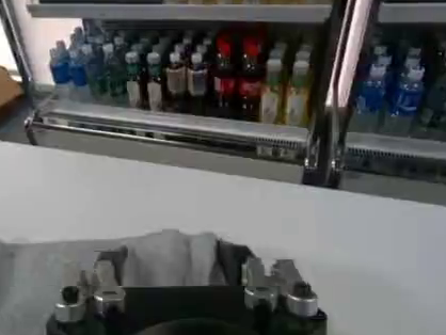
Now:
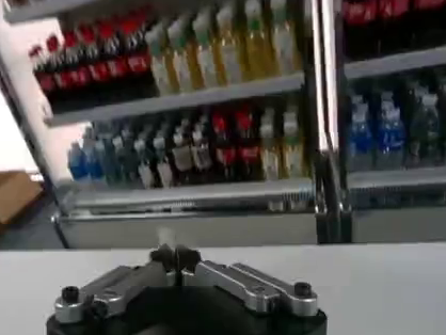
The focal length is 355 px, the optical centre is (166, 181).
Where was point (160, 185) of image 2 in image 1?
[147, 106]
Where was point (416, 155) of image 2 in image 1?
[425, 125]
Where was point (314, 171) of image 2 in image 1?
[314, 121]
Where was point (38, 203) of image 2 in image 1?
[17, 106]
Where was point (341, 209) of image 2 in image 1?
[333, 167]
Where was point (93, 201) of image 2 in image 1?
[72, 110]
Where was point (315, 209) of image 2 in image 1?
[304, 162]
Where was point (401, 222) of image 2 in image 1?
[388, 192]
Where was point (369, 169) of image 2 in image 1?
[372, 130]
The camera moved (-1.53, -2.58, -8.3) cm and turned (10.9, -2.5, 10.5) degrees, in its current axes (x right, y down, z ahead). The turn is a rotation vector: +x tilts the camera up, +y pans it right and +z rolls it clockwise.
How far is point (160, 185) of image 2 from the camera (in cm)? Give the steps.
In image 1: (147, 106)
Lens distortion: small
Corrected for the turn = (147, 106) rotated by (-10.9, 2.5, -10.5) degrees = (156, 178)
Shift in y = 178 − 185 = -7 px, too small to triangulate
Estimated depth ≈ 128.4 cm
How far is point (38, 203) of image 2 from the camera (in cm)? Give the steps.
In image 1: (17, 106)
Lens distortion: small
Corrected for the turn = (17, 106) rotated by (-10.9, 2.5, -10.5) degrees = (32, 201)
Shift in x = 32 − 38 = -6 px, too small to triangulate
Estimated depth ≈ 227.4 cm
